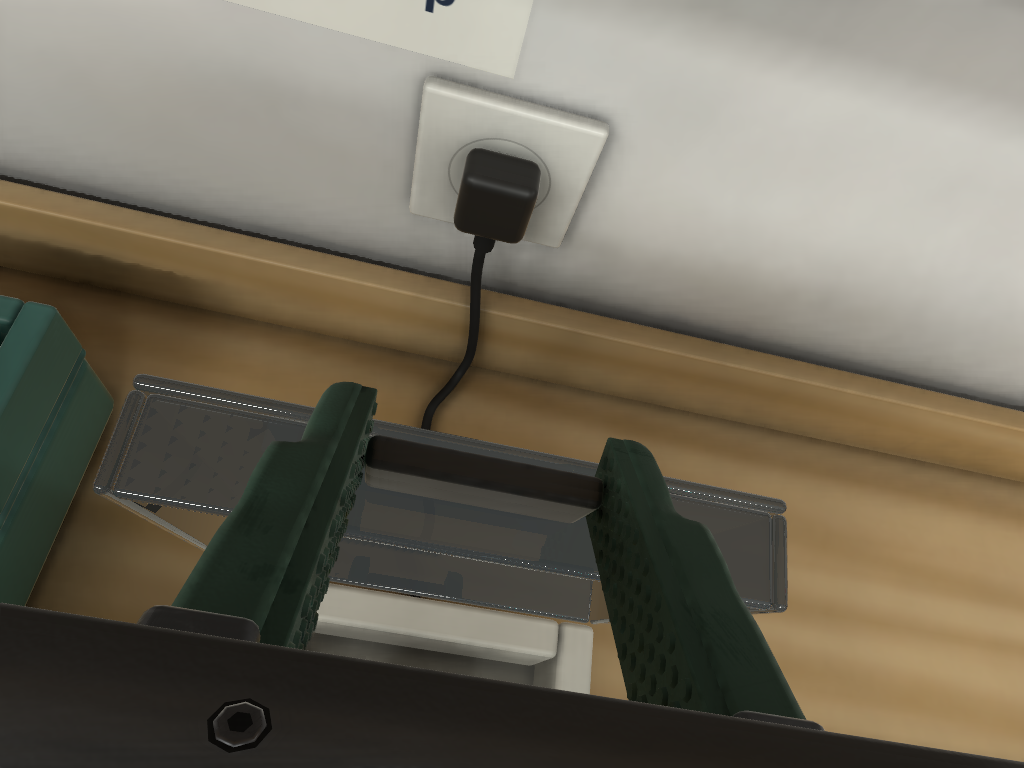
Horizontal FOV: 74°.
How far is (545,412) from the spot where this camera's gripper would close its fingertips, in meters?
0.311

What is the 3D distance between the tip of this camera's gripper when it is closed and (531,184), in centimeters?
18.9

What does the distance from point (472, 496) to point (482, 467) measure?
0.037 feet

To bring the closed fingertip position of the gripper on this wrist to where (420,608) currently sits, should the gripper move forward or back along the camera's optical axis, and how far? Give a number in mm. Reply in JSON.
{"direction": "forward", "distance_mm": 137}

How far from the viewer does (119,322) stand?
426 mm

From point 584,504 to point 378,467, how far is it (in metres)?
0.043

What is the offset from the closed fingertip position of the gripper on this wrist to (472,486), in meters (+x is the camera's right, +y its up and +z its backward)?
(-0.002, -0.006, 0.014)

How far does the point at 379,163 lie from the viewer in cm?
34.5

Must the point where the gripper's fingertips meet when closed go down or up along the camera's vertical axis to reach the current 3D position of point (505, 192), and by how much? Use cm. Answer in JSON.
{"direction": "up", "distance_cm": 10.1}

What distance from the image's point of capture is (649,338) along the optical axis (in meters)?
0.420

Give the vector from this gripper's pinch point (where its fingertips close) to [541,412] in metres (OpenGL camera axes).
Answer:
(0.026, -0.004, -0.309)

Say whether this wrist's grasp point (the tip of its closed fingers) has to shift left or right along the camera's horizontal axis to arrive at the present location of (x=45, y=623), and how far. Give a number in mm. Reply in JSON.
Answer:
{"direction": "left", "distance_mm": 33}

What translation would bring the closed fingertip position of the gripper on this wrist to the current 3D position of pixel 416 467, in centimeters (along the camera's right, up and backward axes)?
(-1.3, -0.2, 1.6)

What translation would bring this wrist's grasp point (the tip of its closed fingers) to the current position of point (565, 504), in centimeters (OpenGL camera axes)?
(1.7, -1.0, 1.1)

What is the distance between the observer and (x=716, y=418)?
48.9 centimetres

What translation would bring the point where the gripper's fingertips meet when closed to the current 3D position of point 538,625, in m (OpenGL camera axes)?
(0.017, -0.090, -0.144)

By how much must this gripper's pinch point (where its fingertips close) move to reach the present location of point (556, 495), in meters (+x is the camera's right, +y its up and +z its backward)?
(0.015, -0.008, 0.013)

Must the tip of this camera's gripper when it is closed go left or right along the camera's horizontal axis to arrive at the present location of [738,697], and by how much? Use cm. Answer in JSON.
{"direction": "right", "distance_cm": 3.5}

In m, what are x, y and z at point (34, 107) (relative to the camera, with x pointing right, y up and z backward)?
(-0.239, 0.138, -0.340)
